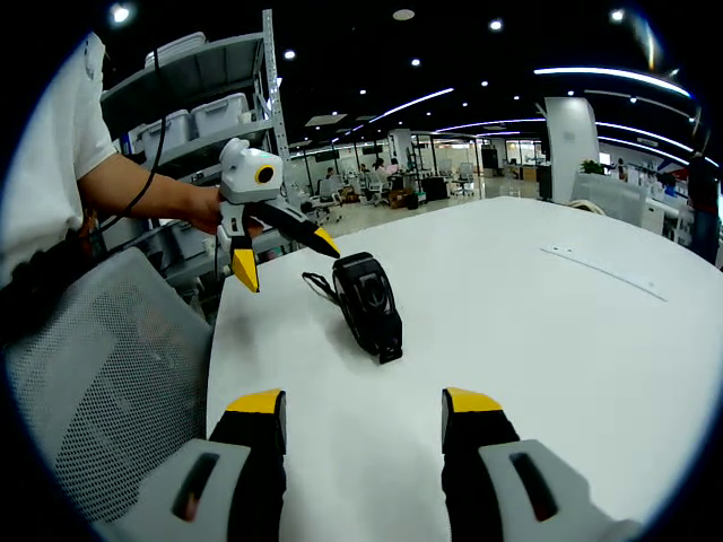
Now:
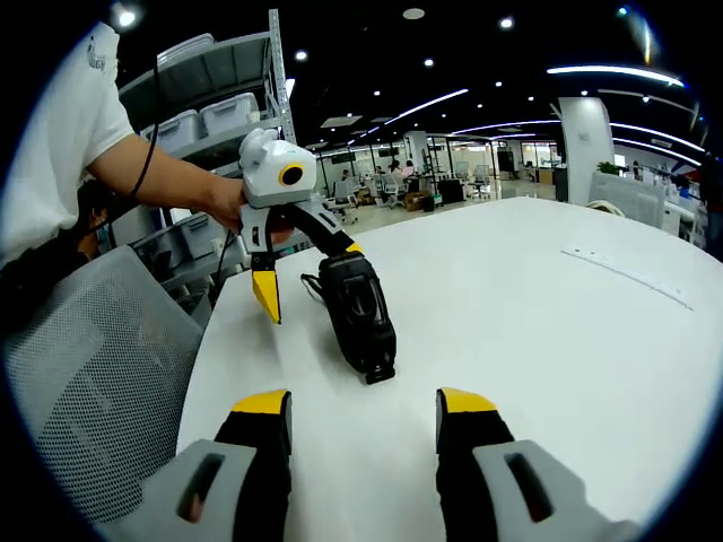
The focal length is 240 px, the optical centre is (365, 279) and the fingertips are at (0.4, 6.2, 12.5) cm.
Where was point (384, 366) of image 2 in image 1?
[393, 348]
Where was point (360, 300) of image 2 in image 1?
[375, 294]
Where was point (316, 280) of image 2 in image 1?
[319, 278]
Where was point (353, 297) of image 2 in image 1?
[368, 291]
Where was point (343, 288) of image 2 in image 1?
[360, 284]
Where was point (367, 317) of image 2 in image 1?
[380, 307]
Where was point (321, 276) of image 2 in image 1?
[336, 274]
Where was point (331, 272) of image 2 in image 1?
[347, 271]
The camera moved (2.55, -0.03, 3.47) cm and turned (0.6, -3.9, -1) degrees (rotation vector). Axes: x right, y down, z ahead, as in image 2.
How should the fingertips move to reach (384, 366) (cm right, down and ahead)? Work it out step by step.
Match in image 1: (393, 348)
Lens distortion: small
Corrected for the turn = (393, 348) rotated by (-0.6, 3.9, 1) degrees = (409, 352)
Disparity in x = 409 - 384 = 25 px
Pixels from centre = 409 - 365 = 44 px
Depth = (focal length * move right - pixels from centre * move ahead) / disparity = (240 * 2.55 - 44 * 3.47) / 25 = (612 - 152.68) / 25 = 459.32 / 25 = 18.4 cm
Right of the camera ≈ 1.5 cm
Down from the camera ≈ 7.0 cm
Offset = (right, down, depth) - fingertips = (1.5, 7.0, 18.4) - (0.4, 6.2, 12.5) = (1.1, 0.8, 5.9) cm
Between the fingers? no
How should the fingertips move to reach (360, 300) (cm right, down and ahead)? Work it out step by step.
Match in image 1: (375, 294)
Lens distortion: small
Corrected for the turn = (375, 294) rotated by (-0.6, 3.9, 1) degrees = (391, 297)
Disparity in x = 391 - 360 = 31 px
Pixels from centre = 391 - 365 = 26 px
Depth = (focal length * move right - pixels from centre * move ahead) / disparity = (240 * 2.55 - 26 * 3.47) / 31 = (612 - 90.22) / 31 = 521.78 / 31 = 16.8 cm
Right of the camera = (x - centre x) * depth / focal length = (360 - 365) * 16.8 / 240 = -0.3 cm
Down from the camera = (y - centre y) * depth / focal length = (300 - 279) * 16.8 / 240 = 1.5 cm
Offset = (right, down, depth) - fingertips = (-0.3, 1.5, 16.8) - (0.4, 6.2, 12.5) = (-0.7, -4.7, 4.3) cm
Between the fingers? no
